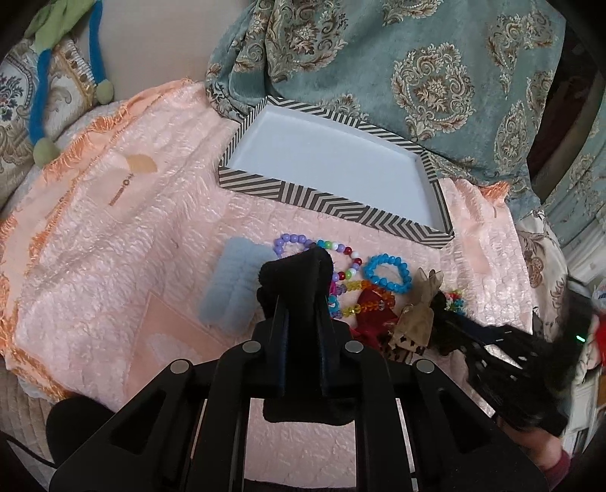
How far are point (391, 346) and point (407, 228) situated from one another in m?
0.16

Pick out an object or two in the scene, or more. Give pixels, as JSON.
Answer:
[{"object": "beaded bracelets", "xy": [341, 265]}]

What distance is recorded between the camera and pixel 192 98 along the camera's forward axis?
14.27 inches

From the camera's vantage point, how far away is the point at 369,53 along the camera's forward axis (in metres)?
0.33

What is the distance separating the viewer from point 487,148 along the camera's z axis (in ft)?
1.29

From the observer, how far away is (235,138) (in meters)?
0.28

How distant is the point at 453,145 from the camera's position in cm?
42.0

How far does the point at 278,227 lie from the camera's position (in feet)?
0.84

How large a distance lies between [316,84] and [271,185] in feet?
0.97

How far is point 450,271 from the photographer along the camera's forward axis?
286 millimetres

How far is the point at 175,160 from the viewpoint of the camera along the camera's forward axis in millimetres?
285

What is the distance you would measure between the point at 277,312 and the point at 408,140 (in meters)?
0.44

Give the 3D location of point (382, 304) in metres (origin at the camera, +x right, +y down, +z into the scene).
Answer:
(0.083, 0.056, 0.219)

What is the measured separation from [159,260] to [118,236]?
51mm

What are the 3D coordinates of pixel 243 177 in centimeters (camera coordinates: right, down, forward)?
(-6.5, -8.0, 25.4)

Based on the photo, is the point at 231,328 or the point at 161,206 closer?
the point at 231,328

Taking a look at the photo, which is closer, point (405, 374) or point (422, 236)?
point (405, 374)

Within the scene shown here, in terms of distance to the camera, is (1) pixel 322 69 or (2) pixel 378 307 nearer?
(2) pixel 378 307
